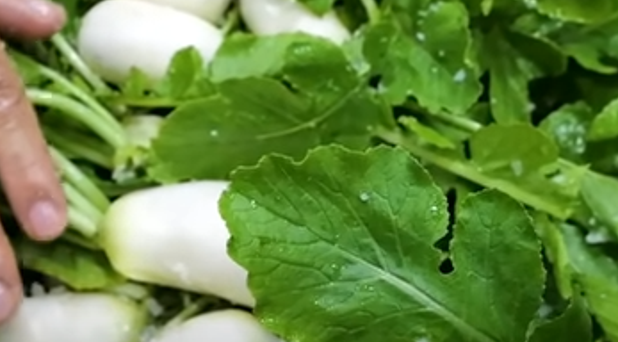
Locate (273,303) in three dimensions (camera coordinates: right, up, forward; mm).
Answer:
(-8, -30, 304)

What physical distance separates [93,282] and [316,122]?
92 millimetres

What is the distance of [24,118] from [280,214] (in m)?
0.15

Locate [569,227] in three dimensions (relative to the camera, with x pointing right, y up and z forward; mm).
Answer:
(79, -17, 413)

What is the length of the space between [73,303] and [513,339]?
156mm

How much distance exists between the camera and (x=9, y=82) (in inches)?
16.4

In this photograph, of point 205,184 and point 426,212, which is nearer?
point 426,212

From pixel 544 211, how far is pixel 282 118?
83mm

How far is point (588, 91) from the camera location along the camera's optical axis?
1.53 feet

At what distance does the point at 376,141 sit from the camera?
0.41 meters

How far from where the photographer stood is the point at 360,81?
0.40 metres

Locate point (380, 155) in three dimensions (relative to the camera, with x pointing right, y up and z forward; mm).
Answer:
(16, 3, 299)

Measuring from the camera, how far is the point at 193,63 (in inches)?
16.6

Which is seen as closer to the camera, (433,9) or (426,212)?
(426,212)

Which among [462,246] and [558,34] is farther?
[558,34]

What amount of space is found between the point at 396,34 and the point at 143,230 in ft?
0.33

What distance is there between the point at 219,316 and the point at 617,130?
138mm

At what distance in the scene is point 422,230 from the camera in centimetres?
31

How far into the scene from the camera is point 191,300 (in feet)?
1.40

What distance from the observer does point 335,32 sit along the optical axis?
452 millimetres

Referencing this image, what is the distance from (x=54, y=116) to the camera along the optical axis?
17.5 inches
